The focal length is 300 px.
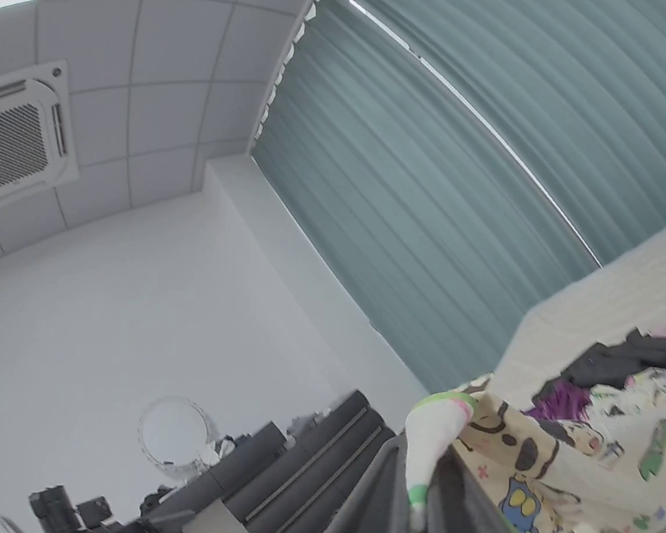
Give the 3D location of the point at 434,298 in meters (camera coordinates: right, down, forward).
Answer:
(0.687, 0.221, 1.971)

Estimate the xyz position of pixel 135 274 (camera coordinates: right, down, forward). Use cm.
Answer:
(-161.8, 5.3, 233.2)

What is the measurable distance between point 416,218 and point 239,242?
158.2 centimetres

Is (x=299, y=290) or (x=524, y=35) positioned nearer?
(x=524, y=35)

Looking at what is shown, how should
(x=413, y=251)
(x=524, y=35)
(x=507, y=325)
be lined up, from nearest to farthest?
(x=524, y=35), (x=507, y=325), (x=413, y=251)

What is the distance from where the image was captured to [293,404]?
2260mm

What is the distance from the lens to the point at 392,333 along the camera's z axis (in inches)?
92.53

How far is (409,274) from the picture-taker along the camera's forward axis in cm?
205.4

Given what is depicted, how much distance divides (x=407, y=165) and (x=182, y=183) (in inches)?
85.51

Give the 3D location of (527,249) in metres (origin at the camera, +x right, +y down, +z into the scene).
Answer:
(1.023, -0.103, 1.386)

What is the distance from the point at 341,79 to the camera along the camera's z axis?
6.309ft

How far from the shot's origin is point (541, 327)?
3.043 feet

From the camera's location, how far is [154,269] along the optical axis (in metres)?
2.428

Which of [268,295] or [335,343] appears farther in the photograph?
[268,295]

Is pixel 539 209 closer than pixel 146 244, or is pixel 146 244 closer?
pixel 539 209

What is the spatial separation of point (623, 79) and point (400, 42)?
48.18 inches

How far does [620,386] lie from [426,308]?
5.689 ft

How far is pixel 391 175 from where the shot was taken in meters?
1.898

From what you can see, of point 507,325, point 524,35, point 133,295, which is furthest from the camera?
point 133,295

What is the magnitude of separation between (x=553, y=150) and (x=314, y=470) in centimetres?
226.9

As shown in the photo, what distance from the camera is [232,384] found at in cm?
217.9

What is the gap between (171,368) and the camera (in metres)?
2.075

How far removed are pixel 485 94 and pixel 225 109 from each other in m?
2.047
